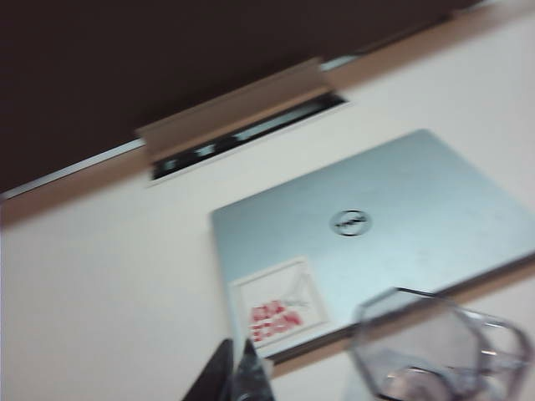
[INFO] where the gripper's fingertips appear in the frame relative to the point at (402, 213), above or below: below
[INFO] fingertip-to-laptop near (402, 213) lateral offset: right 147 millimetres
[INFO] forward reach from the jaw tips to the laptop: 296 millimetres
